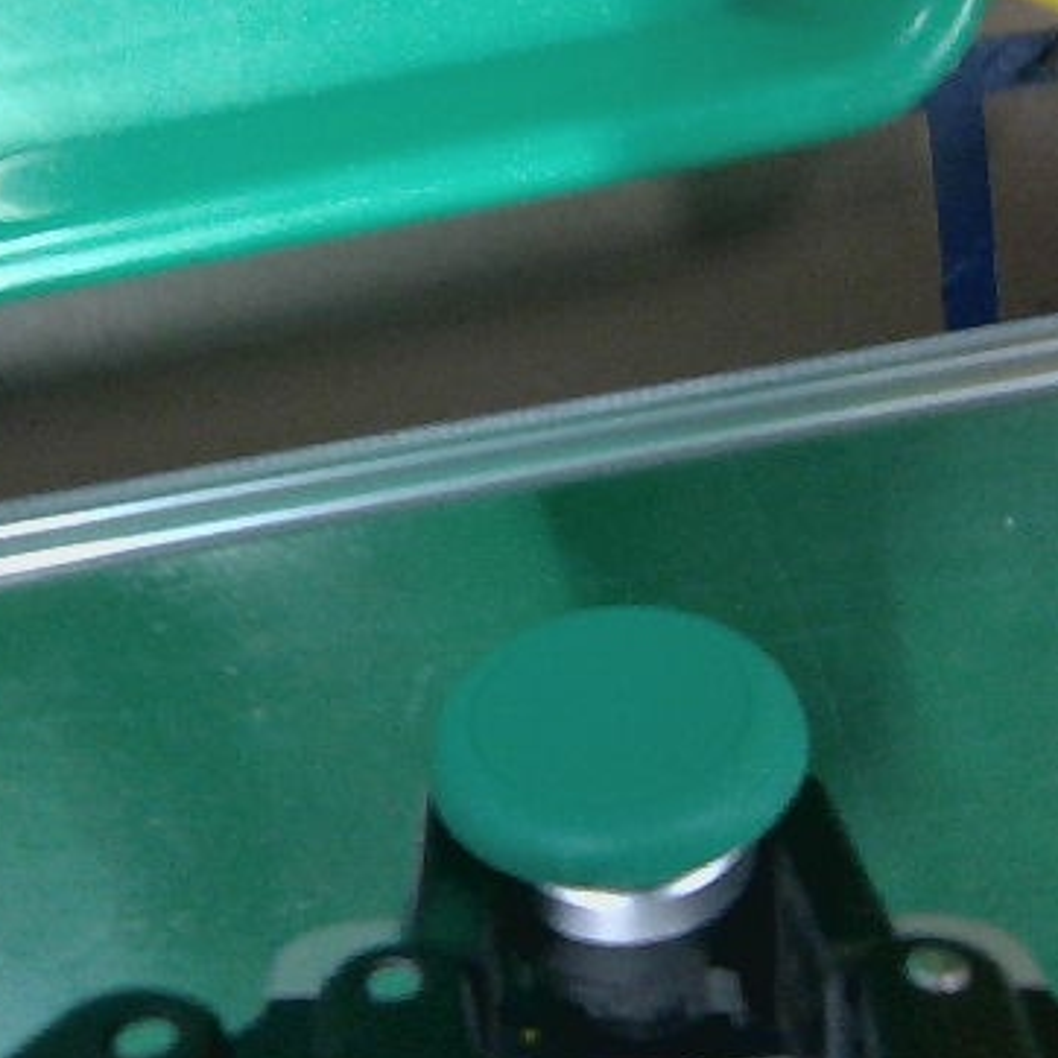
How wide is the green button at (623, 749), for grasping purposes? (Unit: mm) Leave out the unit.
38
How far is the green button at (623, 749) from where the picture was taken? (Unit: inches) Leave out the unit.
5
